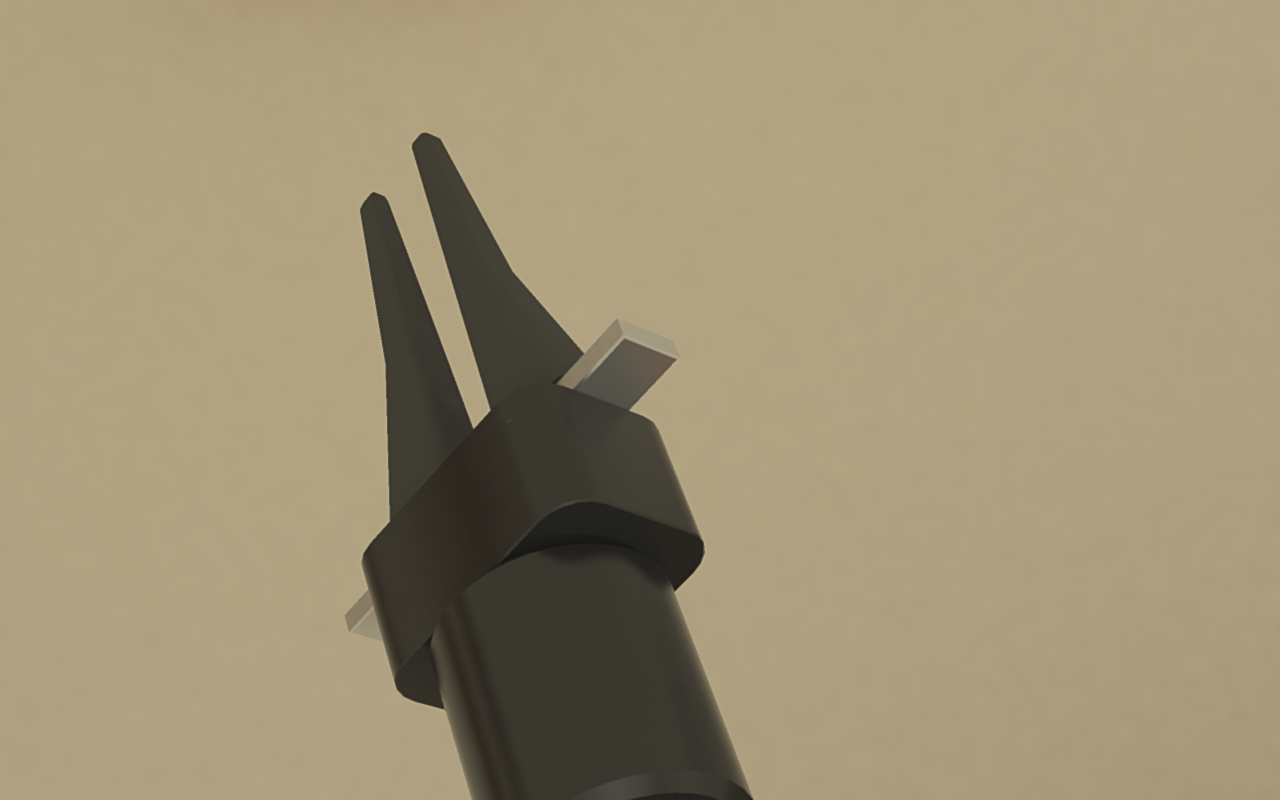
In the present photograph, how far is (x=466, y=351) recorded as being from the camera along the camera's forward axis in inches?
67.96

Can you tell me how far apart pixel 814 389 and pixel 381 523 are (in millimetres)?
313

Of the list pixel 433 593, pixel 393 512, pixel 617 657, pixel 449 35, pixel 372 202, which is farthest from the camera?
pixel 449 35

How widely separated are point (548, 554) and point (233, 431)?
1.152m

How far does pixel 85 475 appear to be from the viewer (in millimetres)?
1625

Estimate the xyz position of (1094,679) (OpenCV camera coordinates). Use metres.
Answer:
(0.287, 0.177, 1.659)

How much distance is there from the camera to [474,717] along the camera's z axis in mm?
523

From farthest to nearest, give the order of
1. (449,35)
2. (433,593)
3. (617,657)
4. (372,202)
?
(449,35)
(372,202)
(433,593)
(617,657)

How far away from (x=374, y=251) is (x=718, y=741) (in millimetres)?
183

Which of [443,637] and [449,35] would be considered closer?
[443,637]

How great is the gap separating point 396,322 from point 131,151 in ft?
3.930

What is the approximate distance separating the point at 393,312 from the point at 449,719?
0.411 feet

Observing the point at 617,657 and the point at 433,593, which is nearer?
the point at 617,657

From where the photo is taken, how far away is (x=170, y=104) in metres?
1.806

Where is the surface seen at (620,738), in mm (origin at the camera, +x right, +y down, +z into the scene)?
(-4, 65, 503)

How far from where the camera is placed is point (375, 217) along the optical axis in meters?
0.648

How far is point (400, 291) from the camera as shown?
2.065 feet

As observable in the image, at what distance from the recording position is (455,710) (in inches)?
20.92

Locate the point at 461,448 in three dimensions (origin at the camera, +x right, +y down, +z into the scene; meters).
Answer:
(-0.038, 0.010, 0.560)

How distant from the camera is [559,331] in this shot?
588mm

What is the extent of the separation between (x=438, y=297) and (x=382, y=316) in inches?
44.17

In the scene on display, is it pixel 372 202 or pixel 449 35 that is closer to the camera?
pixel 372 202

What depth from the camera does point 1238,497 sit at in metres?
1.760
